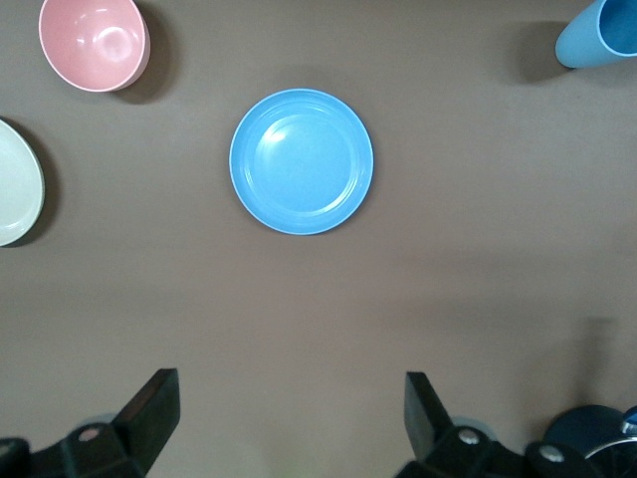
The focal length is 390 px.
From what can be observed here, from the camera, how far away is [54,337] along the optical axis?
0.62 m

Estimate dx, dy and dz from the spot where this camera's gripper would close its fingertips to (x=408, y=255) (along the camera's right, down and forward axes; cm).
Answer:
(14.1, -3.8, 40.9)

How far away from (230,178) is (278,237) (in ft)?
0.36

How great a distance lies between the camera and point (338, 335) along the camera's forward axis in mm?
601

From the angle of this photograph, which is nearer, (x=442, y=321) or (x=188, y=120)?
(x=188, y=120)

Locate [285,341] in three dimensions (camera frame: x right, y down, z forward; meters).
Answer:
(-0.056, 0.158, 0.606)

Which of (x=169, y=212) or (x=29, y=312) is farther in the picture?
(x=29, y=312)

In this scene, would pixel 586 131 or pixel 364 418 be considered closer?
pixel 586 131

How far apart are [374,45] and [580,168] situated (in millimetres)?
337

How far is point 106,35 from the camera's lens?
1.709 feet

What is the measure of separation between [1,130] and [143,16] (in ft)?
0.87

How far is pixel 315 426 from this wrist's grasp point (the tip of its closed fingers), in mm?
531

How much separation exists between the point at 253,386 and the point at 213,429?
108mm

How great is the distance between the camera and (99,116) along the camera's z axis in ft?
1.81

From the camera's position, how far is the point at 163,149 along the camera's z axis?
1.833 ft

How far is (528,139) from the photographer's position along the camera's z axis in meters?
0.53

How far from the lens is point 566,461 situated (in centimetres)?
9.2

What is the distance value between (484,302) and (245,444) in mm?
456

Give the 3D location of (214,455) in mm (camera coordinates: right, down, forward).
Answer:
(-182, 367, 652)

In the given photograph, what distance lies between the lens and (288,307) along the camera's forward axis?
23.45 inches

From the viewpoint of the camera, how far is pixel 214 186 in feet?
1.86

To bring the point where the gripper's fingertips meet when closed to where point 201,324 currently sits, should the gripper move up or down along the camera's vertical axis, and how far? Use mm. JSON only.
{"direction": "down", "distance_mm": 72}

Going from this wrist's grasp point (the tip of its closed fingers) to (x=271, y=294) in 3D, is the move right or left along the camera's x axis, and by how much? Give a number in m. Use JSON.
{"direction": "left", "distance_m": 0.066}

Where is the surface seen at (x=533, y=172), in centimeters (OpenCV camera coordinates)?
(30.2, -9.6, 54.2)

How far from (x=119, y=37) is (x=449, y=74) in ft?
1.49
